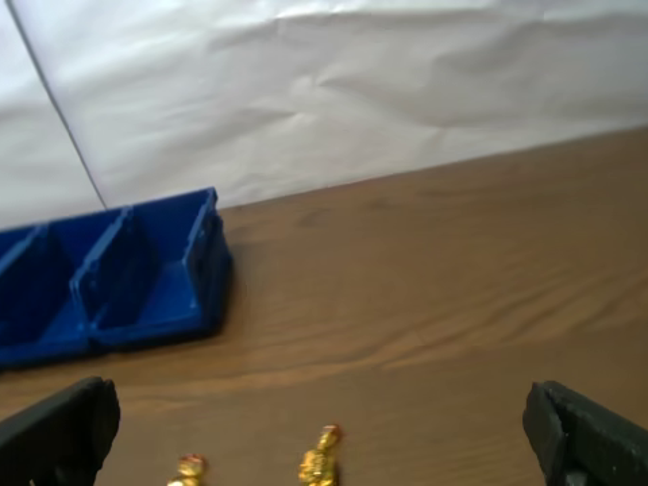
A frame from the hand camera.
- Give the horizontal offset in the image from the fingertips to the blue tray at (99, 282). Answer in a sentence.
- Taken left-right from the claw, the blue tray at (99, 282) is located 20.2 cm to the left.
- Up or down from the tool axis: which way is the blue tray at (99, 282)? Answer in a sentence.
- In the end effector's frame, pointing straight at the blue tray at (99, 282) requires the gripper to move down.
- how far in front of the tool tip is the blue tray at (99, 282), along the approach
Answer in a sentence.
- The approach-axis offset between the TCP and the blue tray at (99, 282) is 24.5 cm.
